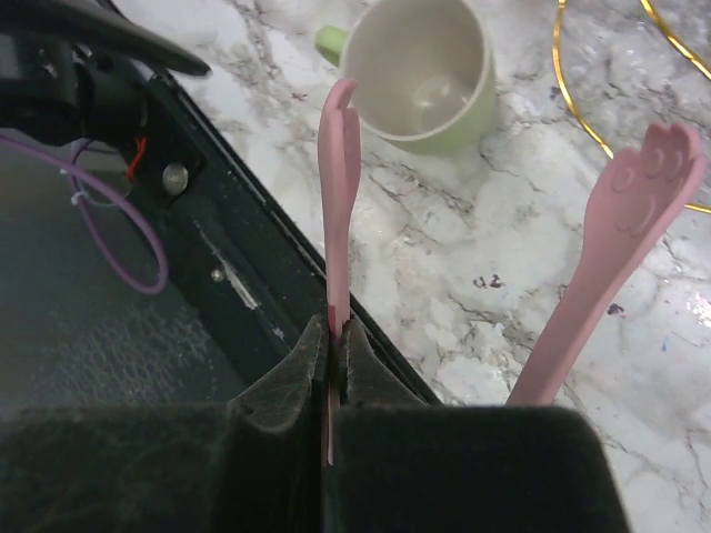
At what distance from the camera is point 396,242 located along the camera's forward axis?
344 millimetres

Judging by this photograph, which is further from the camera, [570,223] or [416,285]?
[416,285]

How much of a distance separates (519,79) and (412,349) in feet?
0.697

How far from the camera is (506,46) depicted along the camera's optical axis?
303mm

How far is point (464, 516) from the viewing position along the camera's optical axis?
0.028 m

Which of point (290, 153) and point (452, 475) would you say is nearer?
point (452, 475)

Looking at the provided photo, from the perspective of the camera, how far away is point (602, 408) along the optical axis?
298mm

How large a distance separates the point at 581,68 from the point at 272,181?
24.9cm

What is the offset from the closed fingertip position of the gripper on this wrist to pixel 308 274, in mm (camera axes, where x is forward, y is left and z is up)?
(226, 38, 15)

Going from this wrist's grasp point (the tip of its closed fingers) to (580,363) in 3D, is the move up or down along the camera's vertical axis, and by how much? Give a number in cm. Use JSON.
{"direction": "down", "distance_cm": 4.6}

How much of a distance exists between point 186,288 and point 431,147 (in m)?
0.283

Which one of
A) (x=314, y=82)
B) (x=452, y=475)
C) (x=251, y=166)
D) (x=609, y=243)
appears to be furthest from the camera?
(x=251, y=166)

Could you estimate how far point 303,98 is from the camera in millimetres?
364

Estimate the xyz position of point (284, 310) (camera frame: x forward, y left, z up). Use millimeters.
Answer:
(385, 65, -36)

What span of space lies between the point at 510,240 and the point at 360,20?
0.175 meters

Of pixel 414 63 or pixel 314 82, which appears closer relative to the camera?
pixel 414 63

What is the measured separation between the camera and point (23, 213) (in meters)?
0.507

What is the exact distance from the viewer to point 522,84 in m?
0.301

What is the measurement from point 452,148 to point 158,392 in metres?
0.377

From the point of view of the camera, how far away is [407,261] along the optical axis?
0.342 metres

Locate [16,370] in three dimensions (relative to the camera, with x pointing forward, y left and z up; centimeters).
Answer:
(53.4, 42.6, -12.5)

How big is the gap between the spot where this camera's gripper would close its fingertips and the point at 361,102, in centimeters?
15.8

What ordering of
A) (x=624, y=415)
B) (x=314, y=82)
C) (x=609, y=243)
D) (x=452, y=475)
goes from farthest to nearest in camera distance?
(x=314, y=82) → (x=624, y=415) → (x=609, y=243) → (x=452, y=475)

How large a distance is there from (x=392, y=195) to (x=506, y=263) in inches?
3.94

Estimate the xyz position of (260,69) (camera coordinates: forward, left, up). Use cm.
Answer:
(37.7, 8.6, 17.5)

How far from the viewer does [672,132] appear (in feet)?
0.363

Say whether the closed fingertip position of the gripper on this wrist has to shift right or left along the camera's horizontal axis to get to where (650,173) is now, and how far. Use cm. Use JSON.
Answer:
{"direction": "right", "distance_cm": 8.4}
